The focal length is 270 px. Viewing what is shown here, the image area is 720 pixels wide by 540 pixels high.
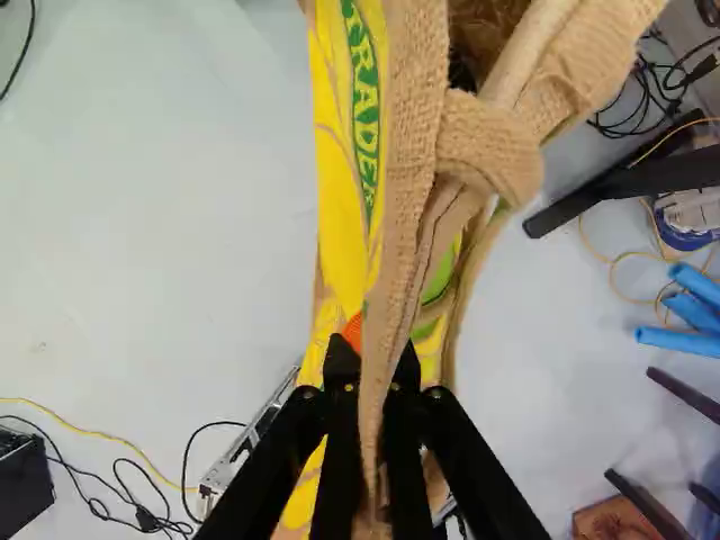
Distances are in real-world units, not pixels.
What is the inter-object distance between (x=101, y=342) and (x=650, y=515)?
214.5 cm

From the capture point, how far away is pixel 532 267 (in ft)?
3.031

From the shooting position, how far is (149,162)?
97.9cm

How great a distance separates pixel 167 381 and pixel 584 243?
1698 millimetres

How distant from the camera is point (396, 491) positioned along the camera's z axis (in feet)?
0.287

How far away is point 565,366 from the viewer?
0.967 m

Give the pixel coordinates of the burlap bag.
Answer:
(350,215)

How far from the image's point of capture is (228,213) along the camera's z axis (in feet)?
3.231

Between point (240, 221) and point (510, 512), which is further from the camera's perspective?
point (240, 221)

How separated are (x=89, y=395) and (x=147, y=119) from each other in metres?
1.230

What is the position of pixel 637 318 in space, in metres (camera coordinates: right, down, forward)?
(0.935, 0.128, 0.920)

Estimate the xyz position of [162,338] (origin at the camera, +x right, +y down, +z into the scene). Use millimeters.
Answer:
(-856, 231, 1105)

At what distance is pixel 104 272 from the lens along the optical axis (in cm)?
108.3

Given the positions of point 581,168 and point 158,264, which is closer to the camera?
point 581,168

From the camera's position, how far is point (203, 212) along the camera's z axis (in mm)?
994

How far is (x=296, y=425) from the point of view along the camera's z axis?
11.1cm

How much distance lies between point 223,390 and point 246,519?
1.246 m
